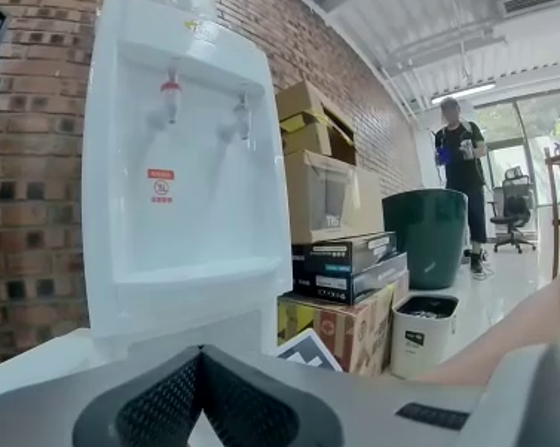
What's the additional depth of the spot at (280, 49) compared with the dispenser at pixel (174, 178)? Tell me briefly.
Around 868 millimetres, I think.
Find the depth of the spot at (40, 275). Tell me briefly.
Roughly 307 millimetres.
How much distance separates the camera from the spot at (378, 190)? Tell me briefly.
897 millimetres or so.
